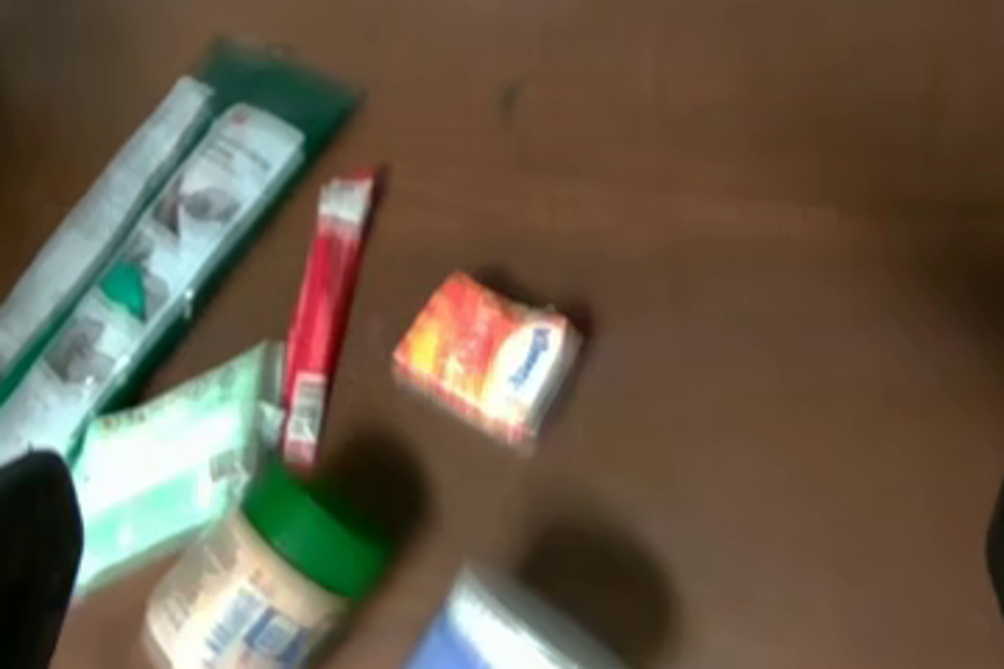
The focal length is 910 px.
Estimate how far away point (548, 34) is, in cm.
51.1
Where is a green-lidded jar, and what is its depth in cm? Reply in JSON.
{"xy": [288, 564], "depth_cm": 35.5}
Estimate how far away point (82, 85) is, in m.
0.620
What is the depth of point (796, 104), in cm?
44.4
